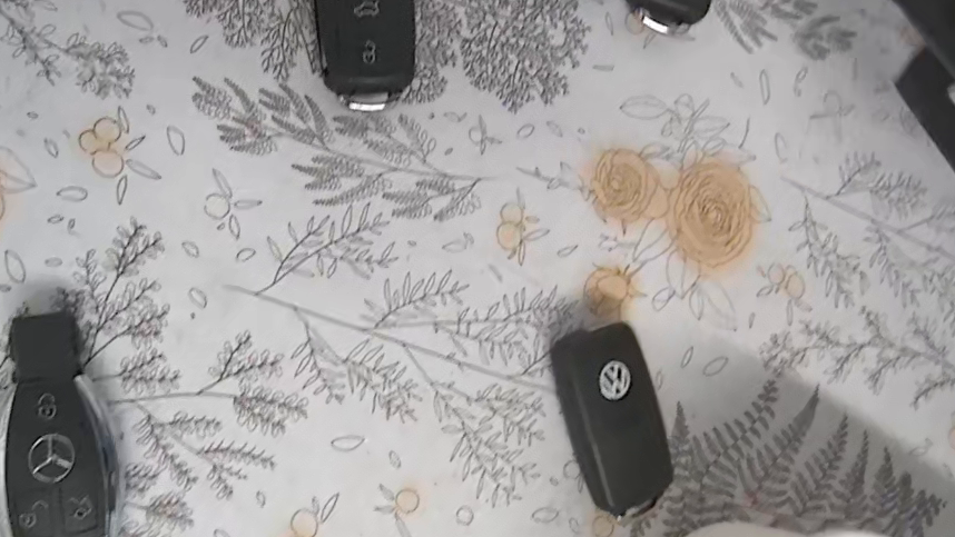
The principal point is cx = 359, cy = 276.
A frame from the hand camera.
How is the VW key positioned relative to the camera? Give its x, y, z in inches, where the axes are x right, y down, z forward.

[3.4, 1.8, 10.7]

